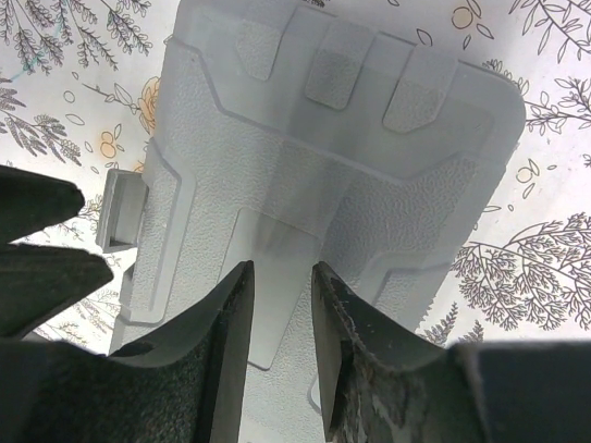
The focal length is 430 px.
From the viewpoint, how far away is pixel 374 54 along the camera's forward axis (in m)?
0.13

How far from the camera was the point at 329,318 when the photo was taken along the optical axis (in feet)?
0.33

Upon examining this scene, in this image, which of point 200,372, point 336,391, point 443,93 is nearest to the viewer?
point 200,372

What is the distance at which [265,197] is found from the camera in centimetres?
14.8

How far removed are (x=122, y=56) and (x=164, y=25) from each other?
0.088 feet

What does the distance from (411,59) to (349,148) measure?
3.1 centimetres

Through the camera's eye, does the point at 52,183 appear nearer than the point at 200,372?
No

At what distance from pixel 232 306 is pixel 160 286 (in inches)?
3.20

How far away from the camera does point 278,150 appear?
5.56 inches

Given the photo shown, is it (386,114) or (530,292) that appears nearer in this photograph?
(386,114)

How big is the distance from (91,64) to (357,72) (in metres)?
0.14

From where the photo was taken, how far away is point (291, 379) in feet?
0.56

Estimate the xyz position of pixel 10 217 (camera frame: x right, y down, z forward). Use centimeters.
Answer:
(-10.1, -0.2, 14.7)

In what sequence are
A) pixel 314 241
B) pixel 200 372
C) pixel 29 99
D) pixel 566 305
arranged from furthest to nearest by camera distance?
1. pixel 29 99
2. pixel 566 305
3. pixel 314 241
4. pixel 200 372

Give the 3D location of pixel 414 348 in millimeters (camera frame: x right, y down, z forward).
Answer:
(21, 22, 75)

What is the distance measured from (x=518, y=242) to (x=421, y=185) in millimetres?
71

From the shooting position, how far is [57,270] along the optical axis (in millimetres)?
125

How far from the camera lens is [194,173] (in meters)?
0.15

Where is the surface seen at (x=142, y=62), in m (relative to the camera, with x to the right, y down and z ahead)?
(-0.071, -0.073, 0.193)

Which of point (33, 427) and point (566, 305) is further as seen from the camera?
point (566, 305)

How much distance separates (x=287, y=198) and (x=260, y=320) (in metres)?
0.05

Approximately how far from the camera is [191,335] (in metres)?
0.08

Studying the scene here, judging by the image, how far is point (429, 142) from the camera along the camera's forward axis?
0.13 meters
